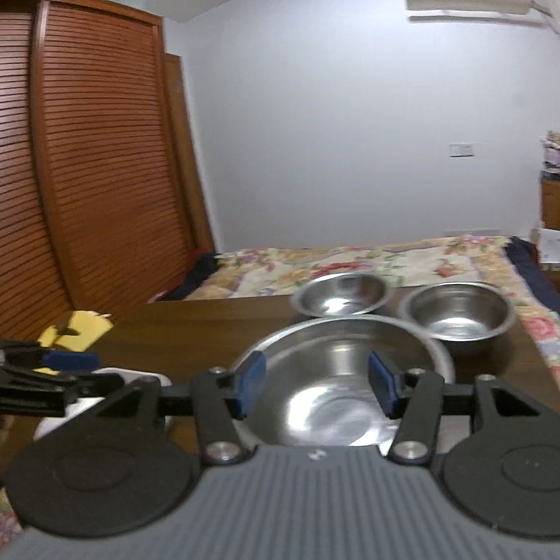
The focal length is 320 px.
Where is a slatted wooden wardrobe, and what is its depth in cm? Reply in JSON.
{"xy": [80, 172], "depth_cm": 81.0}
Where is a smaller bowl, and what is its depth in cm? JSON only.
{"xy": [459, 310], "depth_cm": 35.7}
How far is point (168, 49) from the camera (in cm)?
179.4
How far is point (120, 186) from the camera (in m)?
1.005
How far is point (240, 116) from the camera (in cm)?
205.8
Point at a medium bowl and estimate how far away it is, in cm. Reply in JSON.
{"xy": [342, 293], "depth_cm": 45.0}
